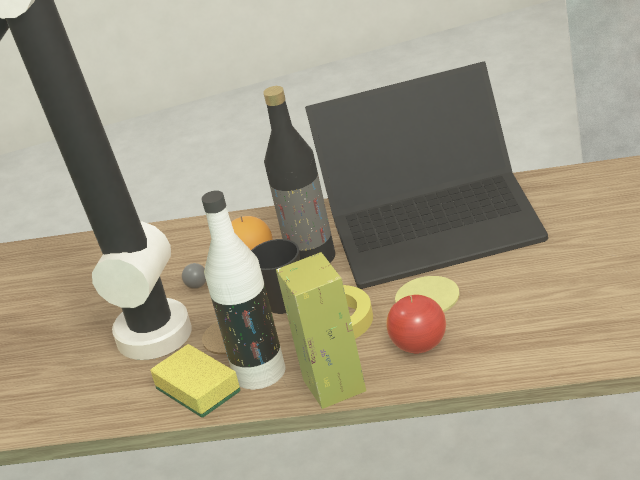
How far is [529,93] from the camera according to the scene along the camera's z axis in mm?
4182

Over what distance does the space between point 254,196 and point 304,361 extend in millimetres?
1963

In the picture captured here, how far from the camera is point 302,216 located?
7.525ft

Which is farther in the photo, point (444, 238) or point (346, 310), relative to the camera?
point (444, 238)

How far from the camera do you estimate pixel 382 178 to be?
244.5cm

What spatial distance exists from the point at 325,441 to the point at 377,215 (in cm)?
85.3

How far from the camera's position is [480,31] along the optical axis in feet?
14.924

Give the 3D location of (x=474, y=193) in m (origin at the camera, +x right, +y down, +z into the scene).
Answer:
(0.248, -0.075, 2.424)

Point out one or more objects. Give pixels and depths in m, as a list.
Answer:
- sponge (195, 380): 2.114 m
- bottle (295, 182): 2.261 m

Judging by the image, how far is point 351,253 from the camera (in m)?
2.348

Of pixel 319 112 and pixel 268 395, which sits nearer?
pixel 268 395

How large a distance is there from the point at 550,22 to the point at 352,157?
2227 mm

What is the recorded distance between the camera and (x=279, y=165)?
2.250 m

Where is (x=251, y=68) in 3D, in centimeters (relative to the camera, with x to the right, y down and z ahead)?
(-20.5, -51.2, 451.5)

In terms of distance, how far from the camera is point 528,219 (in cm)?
233.4

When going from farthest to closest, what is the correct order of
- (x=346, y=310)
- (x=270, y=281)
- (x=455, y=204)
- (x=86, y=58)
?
1. (x=86, y=58)
2. (x=455, y=204)
3. (x=270, y=281)
4. (x=346, y=310)

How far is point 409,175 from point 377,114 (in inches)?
4.39

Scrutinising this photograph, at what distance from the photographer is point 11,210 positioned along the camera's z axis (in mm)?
4182
